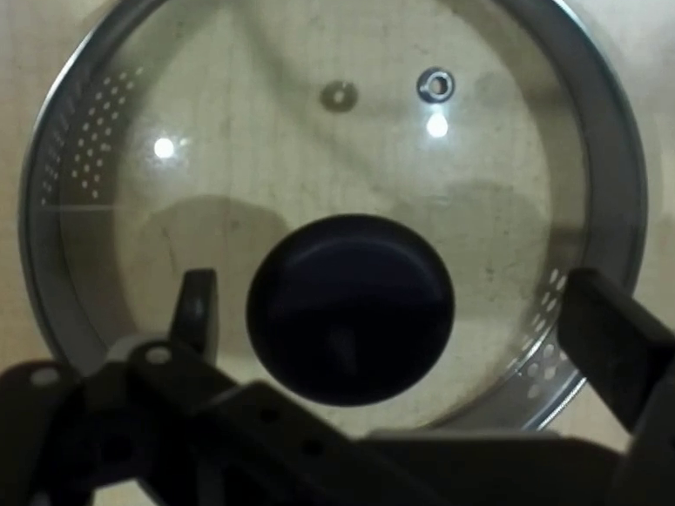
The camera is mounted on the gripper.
Along the camera's viewing axis, the spot at pixel (382, 270) is 160 millimeters out.
The spot at pixel (625, 156) lies at roughly 233 millimeters from the camera.
A straight line from the spot at pixel (233, 343) to the spot at pixel (396, 291) would be 113 millimeters long.
Looking through the camera, the spot at pixel (256, 127) is about 227 millimeters away.
Seen from the camera, the spot at pixel (233, 343) lies at a depth of 256 millimeters.
The spot at pixel (150, 206) is at a depth of 232 millimeters.
